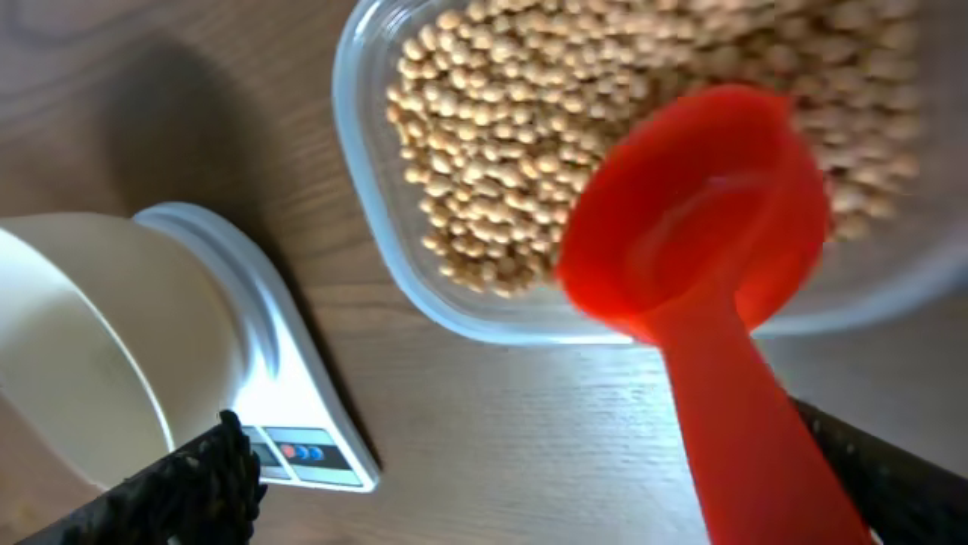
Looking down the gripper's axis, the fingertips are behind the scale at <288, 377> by 17.7 cm.
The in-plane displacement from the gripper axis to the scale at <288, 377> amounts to 12.0 cm left and 11.6 cm down.
